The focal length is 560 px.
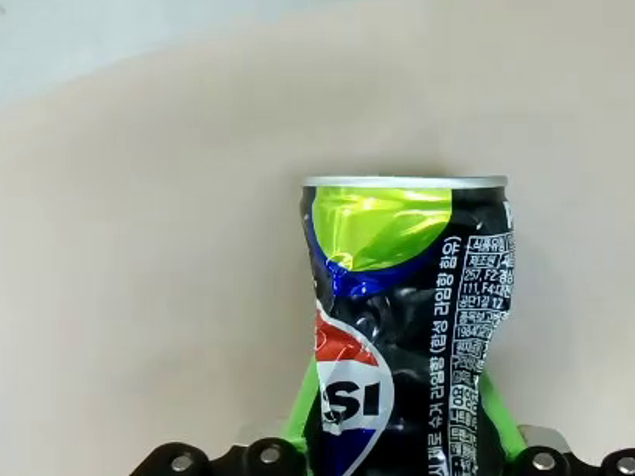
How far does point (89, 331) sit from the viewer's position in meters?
0.167

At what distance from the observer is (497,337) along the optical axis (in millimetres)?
168

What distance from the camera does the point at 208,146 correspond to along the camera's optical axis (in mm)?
164

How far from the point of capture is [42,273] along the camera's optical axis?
0.166m

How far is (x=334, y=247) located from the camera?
120 millimetres

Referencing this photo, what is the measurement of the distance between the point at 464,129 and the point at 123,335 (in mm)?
123

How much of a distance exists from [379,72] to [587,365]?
11.7 cm

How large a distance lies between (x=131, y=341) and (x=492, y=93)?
13.6cm

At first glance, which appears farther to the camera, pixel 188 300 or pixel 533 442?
pixel 188 300

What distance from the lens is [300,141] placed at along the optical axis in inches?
6.48

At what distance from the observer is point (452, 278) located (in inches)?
4.70

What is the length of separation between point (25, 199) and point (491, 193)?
0.458 feet

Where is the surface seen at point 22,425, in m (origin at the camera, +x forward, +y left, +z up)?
(0.168, 0.103, -0.062)

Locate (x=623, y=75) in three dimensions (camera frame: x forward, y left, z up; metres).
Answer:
(0.164, -0.101, 0.057)

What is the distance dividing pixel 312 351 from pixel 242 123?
72 mm

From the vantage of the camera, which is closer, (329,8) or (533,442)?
(533,442)

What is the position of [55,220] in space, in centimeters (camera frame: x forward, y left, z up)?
(16.5, 8.3, 0.6)

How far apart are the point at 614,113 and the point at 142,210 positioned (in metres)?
0.154

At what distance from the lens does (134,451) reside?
0.555ft

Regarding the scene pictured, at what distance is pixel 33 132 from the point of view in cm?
16.3
